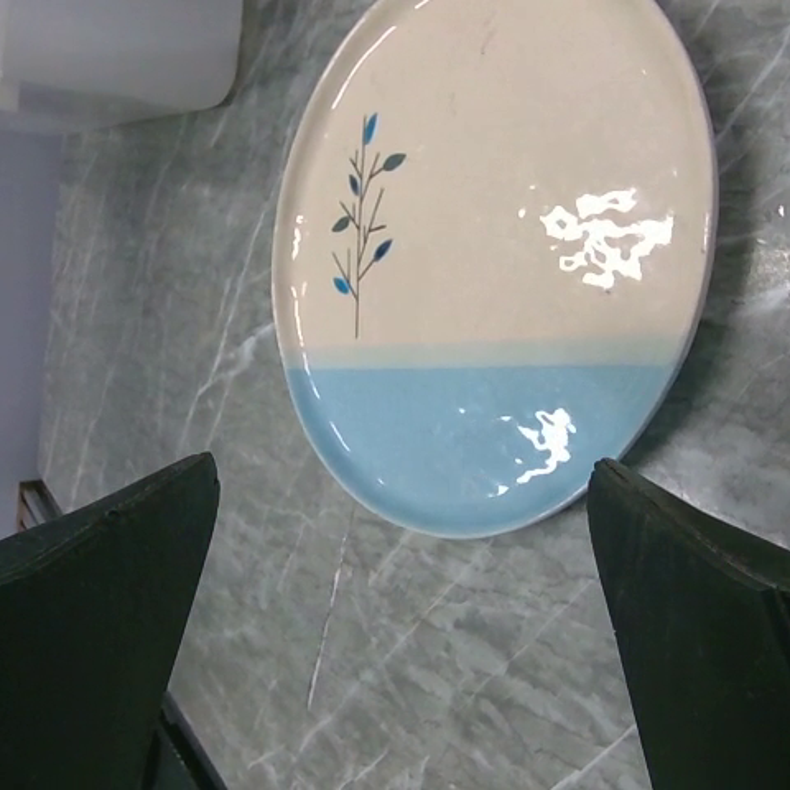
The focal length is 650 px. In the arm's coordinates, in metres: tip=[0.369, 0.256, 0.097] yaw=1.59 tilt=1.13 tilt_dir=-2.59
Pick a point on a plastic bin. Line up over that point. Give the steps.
Plastic bin: at (58, 66)
Where the gripper would land: (595, 452)
Gap right in the picture ≈ -0.208 m
Gap up in the picture ≈ 0.167 m
Picture right, in the arm's axes = (cos(yaw), sin(yaw)) = (cos(1.59), sin(1.59)) = (-0.019, 1.000)
Picture up, in the arm's axes = (-sin(yaw), cos(yaw)) = (-1.000, -0.019)
Move = gap right · picture right + gap up · picture up = -0.208 · (-0.019, 1.000) + 0.167 · (-1.000, -0.019) = (-0.163, -0.211) m
New position = tip + move = (0.369, 0.256) + (-0.163, -0.211) = (0.206, 0.045) m
Length of the move = √((-0.163)² + (-0.211)²) = 0.267 m
Lined up before moving (within 0.02 m)? 0.267 ≥ 0.02, so no
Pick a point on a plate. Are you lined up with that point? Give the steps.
Plate: at (497, 206)
Where the gripper would land: (595, 452)
Gap right in the picture ≈ -0.036 m
Gap up in the picture ≈ 0.086 m
Picture right, in the arm's axes = (cos(yaw), sin(yaw)) = (cos(1.59), sin(1.59)) = (-0.019, 1.000)
Picture up, in the arm's axes = (-sin(yaw), cos(yaw)) = (-1.000, -0.019)
Move = gap right · picture right + gap up · picture up = -0.036 · (-0.019, 1.000) + 0.086 · (-1.000, -0.019) = (-0.085, -0.038) m
New position = tip + move = (0.369, 0.256) + (-0.085, -0.038) = (0.284, 0.218) m
Length of the move = √((-0.085)² + (-0.038)²) = 0.093 m
Lined up (within 0.02 m)? 0.093 ≥ 0.02, so no
